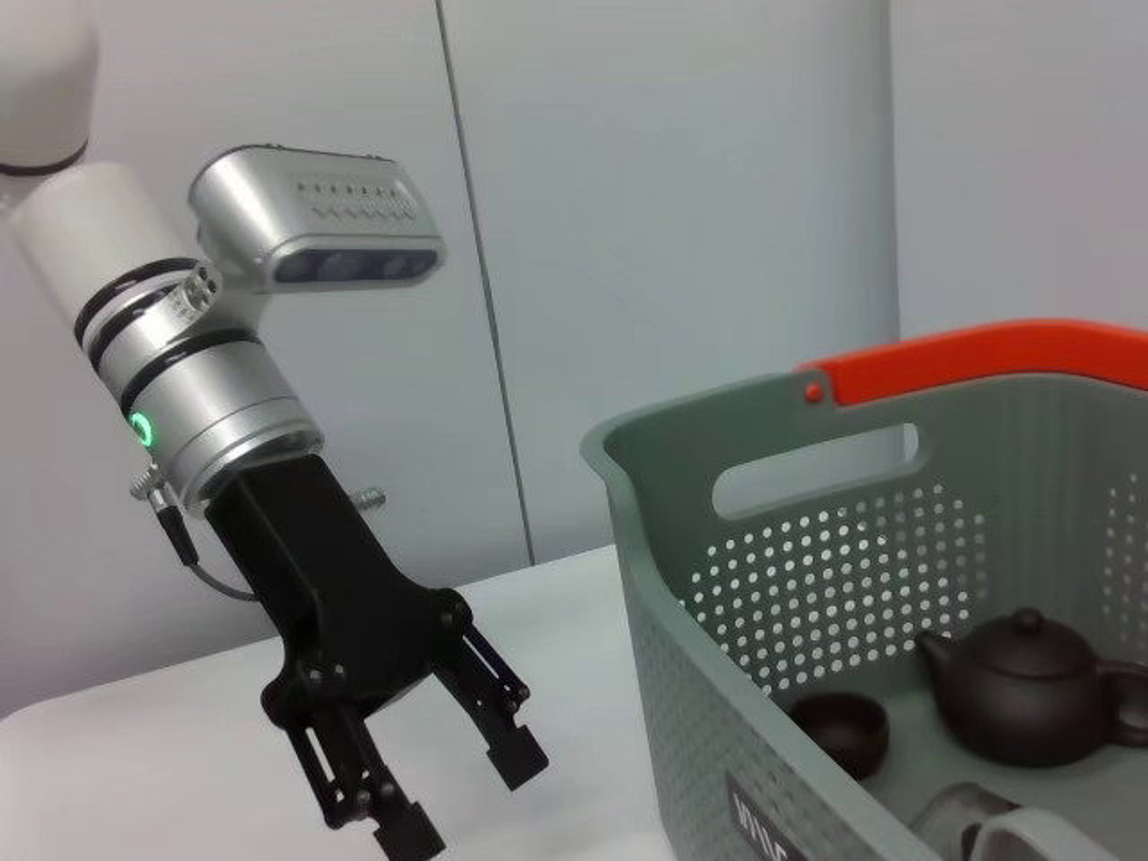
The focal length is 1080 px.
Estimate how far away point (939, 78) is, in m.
0.712
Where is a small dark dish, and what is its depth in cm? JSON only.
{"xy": [847, 725], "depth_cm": 52.3}
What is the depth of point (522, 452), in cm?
78.4
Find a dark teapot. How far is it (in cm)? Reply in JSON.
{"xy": [1026, 695], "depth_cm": 49.1}
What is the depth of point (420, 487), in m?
0.769
